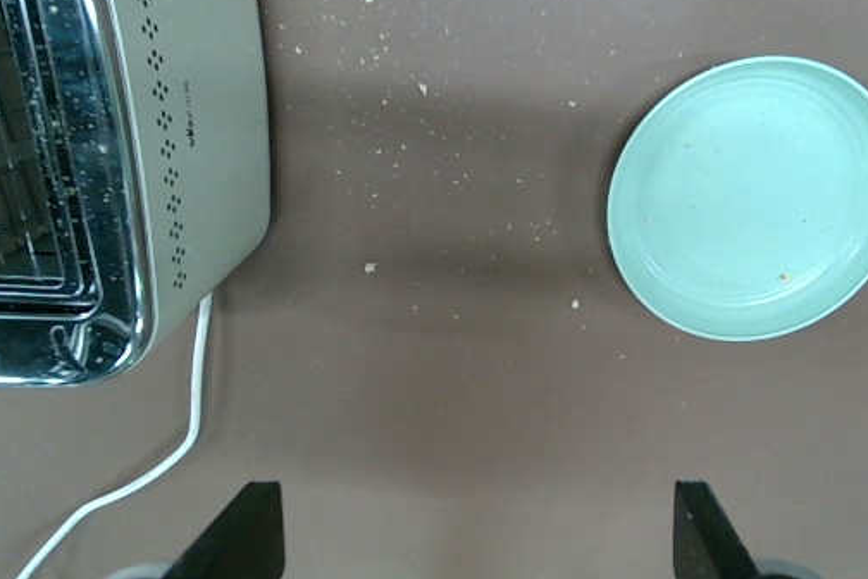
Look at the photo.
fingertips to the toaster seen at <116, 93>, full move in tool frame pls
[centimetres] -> left by 15.3 centimeters; up by 11.3 centimeters; forward by 11.1 centimeters
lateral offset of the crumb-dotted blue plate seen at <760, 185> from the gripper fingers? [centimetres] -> right by 17.4 centimeters
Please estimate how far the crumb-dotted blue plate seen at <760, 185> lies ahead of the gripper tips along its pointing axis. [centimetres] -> 30.4 centimeters
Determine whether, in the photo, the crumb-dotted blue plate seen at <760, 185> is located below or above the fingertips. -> above
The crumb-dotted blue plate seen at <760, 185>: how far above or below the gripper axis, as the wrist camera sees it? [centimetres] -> up by 7.6 centimeters
